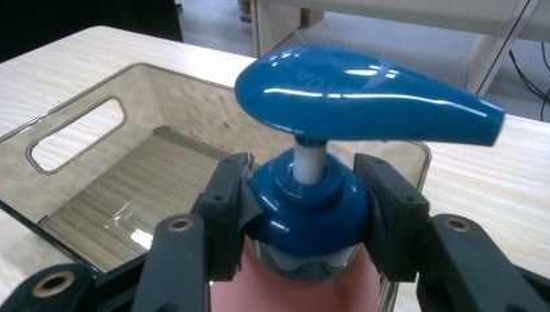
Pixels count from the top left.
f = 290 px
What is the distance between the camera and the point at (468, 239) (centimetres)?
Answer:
About 6.0 centimetres.
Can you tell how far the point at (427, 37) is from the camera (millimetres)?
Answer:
Approximately 2003 millimetres.
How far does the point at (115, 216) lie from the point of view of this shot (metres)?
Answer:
That's 0.238 metres.
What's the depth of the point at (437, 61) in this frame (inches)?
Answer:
I'd estimate 69.5 inches.
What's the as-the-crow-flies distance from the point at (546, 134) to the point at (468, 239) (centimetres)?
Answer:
The distance is about 34.0 centimetres.
